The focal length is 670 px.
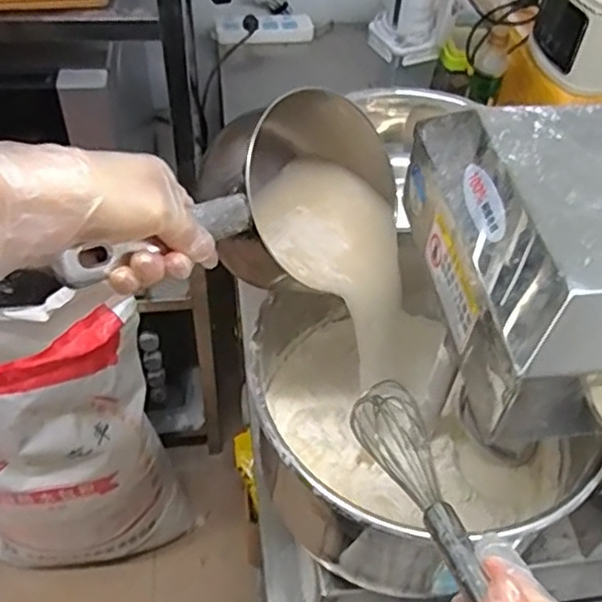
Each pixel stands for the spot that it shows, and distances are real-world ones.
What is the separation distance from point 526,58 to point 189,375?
3.143 ft

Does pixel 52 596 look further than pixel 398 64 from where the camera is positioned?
Yes

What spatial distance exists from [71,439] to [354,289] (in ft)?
2.409

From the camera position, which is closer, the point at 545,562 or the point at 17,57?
the point at 545,562

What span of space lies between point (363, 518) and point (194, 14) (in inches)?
47.34

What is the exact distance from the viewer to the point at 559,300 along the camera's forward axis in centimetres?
35.3

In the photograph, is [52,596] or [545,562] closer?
[545,562]

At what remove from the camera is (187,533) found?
4.994 feet

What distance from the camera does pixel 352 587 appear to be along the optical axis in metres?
0.620

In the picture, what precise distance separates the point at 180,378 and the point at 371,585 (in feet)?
3.218

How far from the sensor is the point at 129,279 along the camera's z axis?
0.367 m

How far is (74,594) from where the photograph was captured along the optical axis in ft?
4.702

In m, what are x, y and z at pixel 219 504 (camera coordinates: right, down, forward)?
(-0.189, 0.471, 1.573)

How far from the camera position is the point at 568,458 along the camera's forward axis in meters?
0.593

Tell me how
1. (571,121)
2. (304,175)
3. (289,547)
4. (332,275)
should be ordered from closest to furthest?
(571,121), (332,275), (304,175), (289,547)

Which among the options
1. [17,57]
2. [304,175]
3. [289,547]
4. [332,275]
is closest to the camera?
[332,275]

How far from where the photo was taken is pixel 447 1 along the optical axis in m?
1.135

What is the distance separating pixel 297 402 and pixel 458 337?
25.0 cm

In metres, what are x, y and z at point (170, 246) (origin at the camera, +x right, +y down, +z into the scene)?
(-0.074, -0.031, 0.381)

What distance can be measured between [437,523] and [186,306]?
0.911 m

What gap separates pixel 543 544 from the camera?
0.652 m

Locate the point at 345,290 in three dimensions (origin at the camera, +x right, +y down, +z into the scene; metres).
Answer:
(0.034, -0.008, 0.519)

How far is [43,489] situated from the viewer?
1159 millimetres
